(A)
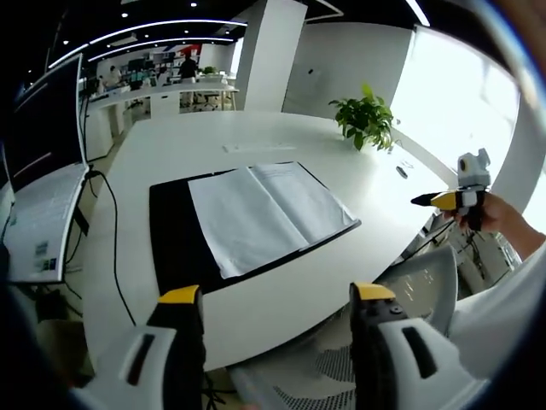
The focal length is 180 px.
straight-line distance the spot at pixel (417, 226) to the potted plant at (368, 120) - 22.7 in
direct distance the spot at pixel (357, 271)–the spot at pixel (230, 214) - 11.8 in
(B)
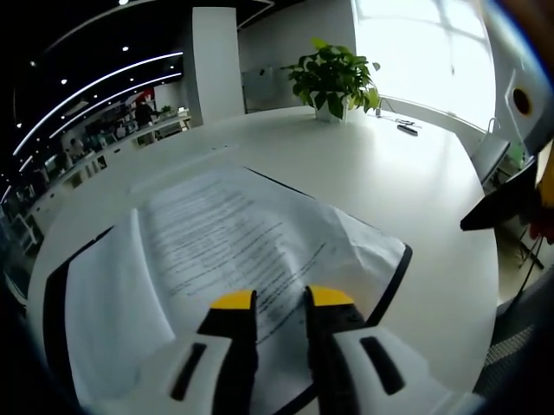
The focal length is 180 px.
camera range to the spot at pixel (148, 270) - 5.3 in
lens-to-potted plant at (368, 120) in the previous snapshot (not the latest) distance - 29.9 in
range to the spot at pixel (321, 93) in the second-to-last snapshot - 106.9 in
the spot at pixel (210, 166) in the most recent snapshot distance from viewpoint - 13.6 in
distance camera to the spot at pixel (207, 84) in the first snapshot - 93.4 in
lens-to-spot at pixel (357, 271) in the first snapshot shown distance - 13.2 in
